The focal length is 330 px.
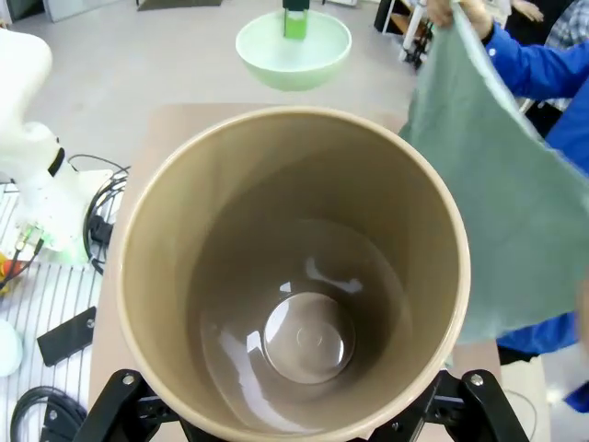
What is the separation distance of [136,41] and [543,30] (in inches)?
110.81

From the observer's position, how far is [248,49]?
1.036ft

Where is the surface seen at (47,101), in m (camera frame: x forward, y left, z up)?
(1.784, 1.801, 0.909)

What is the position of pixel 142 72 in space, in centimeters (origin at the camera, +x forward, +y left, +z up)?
(201.4, 111.3, 111.1)

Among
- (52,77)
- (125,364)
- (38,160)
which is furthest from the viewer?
(52,77)

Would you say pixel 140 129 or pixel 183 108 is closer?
pixel 183 108

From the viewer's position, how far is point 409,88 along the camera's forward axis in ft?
7.52

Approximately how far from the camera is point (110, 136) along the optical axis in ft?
5.47

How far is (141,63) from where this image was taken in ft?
6.79

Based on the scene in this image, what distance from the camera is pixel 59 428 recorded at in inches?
15.53

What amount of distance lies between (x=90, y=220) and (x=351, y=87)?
202.7 centimetres

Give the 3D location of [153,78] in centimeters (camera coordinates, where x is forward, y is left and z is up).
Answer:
(198.0, 99.8, 102.7)

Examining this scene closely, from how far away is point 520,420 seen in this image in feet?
3.79

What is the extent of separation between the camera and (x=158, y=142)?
0.57 m

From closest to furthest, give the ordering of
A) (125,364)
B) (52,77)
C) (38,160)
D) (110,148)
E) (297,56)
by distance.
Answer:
(297,56), (125,364), (38,160), (110,148), (52,77)

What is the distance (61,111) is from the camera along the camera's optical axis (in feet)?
5.71

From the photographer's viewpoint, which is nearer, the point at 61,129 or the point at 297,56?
the point at 297,56

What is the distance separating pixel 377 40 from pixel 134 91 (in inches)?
84.44

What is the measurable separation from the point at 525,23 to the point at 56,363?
2.01m

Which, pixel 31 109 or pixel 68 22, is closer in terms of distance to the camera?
pixel 31 109

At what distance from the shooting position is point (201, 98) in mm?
1914

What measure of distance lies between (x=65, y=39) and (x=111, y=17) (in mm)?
519

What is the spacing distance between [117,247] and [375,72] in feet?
7.98
